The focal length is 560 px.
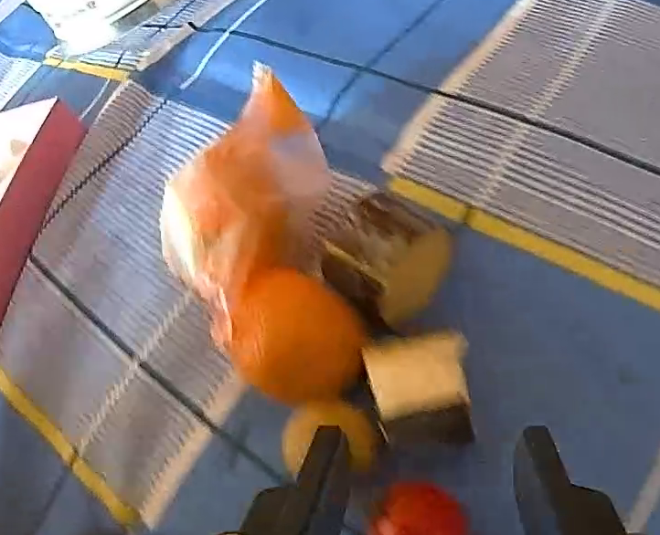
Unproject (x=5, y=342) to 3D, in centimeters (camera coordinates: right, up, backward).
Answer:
(-15.6, -3.3, -23.3)

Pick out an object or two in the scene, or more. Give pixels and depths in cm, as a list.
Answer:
- tomato (420, 524): 13.1 cm

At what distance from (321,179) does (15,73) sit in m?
0.380

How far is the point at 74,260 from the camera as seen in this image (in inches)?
9.57

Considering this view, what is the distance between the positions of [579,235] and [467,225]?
0.039 metres

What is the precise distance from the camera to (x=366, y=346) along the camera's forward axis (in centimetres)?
15.7

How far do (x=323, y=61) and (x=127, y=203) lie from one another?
0.113 meters

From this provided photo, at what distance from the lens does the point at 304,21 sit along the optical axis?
279 mm

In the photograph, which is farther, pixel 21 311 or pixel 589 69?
pixel 21 311

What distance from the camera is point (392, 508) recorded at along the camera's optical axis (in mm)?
135

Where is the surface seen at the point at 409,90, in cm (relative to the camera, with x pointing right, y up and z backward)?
(3.2, 7.6, -23.2)

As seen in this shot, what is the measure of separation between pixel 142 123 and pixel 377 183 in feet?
0.463

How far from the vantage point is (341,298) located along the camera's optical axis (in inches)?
6.77

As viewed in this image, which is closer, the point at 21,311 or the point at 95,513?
the point at 95,513

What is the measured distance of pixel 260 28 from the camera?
285 mm

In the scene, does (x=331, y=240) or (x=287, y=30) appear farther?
(x=287, y=30)

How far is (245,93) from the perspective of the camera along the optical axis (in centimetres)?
26.3

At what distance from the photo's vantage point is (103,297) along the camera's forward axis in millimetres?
228
